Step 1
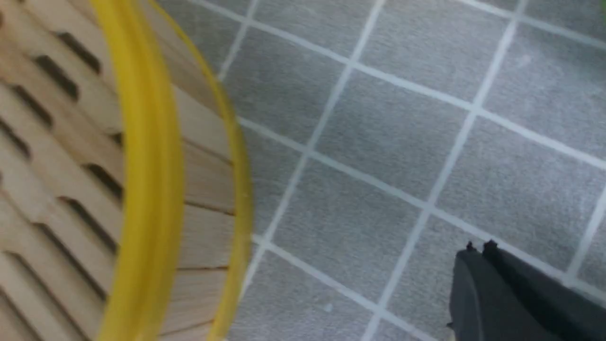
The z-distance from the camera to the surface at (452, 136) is 15 cm.
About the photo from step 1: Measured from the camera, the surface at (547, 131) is 14 cm away.
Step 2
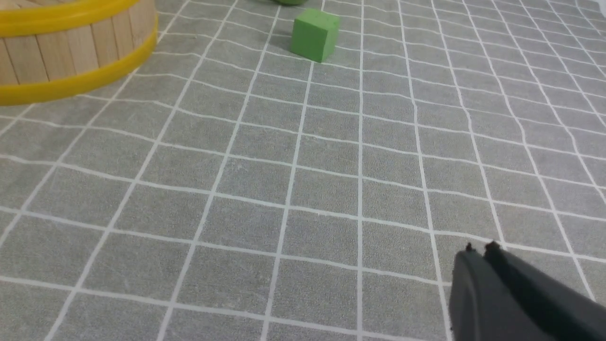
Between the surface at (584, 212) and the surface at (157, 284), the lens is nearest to the surface at (157, 284).
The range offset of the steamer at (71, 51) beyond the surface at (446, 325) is 7 cm.
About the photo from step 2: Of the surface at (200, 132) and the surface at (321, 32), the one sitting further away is the surface at (321, 32).
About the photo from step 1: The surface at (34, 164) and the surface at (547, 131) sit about 17 cm from each other.
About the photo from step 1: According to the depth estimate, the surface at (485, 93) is 15 cm from the camera.
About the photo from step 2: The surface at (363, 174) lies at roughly 31 cm from the camera.
